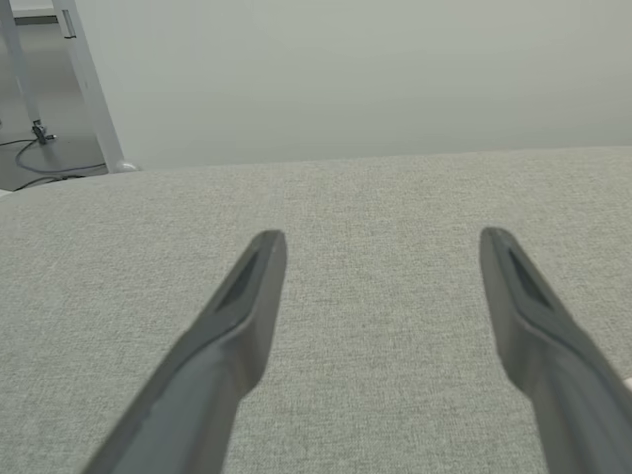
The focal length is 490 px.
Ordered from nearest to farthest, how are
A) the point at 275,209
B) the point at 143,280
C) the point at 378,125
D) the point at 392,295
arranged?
the point at 392,295 → the point at 143,280 → the point at 275,209 → the point at 378,125

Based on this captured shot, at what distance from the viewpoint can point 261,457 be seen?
201mm

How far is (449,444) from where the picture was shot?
197 mm

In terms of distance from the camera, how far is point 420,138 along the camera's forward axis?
2.065 ft

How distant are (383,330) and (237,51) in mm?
450

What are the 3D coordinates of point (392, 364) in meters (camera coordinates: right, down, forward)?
(0.036, 0.059, 0.229)

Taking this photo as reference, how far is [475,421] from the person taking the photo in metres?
0.203

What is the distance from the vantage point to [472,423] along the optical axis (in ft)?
0.663

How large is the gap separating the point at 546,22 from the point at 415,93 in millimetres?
169

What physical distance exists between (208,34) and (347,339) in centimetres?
46.1

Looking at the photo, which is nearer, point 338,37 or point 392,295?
point 392,295

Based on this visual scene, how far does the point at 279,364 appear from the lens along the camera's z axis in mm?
236

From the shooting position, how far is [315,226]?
1.063 ft

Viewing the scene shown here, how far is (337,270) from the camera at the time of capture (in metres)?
0.285

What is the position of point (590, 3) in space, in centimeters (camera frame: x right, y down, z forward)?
(30.9, -26.4, 50.9)

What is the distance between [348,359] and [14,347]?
17.3cm

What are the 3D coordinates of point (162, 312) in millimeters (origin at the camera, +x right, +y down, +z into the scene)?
(-82, 40, 273)

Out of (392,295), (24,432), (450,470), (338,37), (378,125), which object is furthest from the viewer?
(378,125)

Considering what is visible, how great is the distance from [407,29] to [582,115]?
0.252 meters

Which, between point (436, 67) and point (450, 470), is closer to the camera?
point (450, 470)

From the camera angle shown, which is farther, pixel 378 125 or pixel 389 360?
pixel 378 125

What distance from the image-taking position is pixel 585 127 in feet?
1.958

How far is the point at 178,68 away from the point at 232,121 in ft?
0.293
